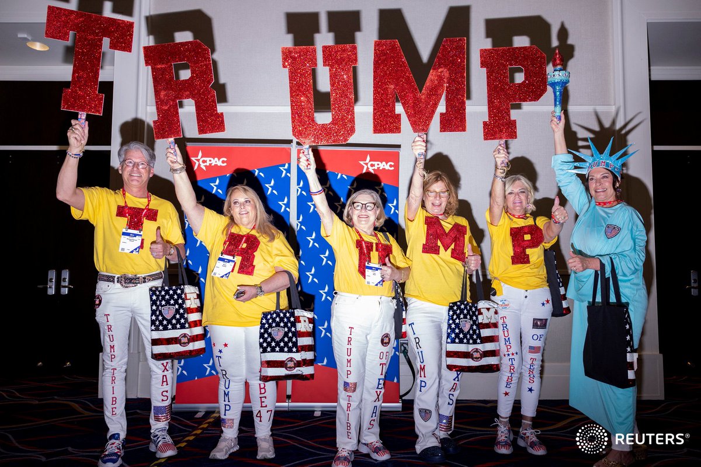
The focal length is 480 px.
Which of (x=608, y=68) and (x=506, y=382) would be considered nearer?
(x=506, y=382)

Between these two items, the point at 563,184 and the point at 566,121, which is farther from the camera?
the point at 566,121

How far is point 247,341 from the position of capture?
2.79 m

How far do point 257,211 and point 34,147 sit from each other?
381 centimetres

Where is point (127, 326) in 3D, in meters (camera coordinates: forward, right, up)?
(2.82, -1.32, -0.55)

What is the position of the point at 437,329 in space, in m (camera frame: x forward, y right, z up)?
(2.86, 0.52, -0.57)

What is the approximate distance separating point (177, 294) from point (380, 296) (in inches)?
47.4

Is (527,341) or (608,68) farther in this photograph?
(608,68)

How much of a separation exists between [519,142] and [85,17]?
356cm

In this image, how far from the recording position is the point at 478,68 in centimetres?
448

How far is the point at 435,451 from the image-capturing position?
2.79m

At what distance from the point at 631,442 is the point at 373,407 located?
4.76ft

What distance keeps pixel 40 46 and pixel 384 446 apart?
4962mm

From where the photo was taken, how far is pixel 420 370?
2846 millimetres

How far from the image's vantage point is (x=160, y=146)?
436cm

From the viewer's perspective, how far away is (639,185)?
435 cm

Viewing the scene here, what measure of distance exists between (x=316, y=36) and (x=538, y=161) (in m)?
2.37

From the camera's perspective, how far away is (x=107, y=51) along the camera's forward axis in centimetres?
469

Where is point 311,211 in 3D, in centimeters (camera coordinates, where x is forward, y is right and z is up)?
(400, -33, 18)

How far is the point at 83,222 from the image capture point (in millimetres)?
5176

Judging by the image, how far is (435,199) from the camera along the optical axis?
2977 millimetres
